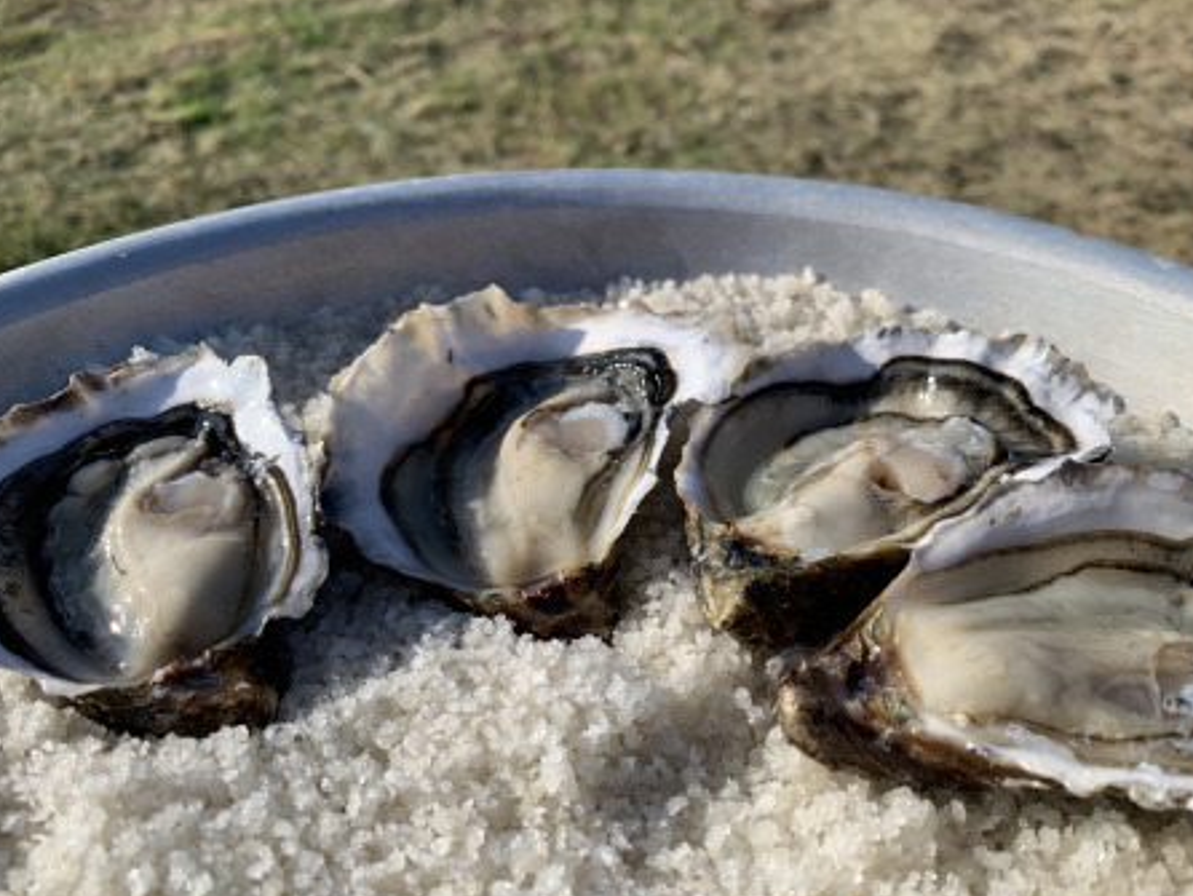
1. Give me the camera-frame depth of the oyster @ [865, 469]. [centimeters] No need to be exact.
It's roughly 39 cm from the lens.
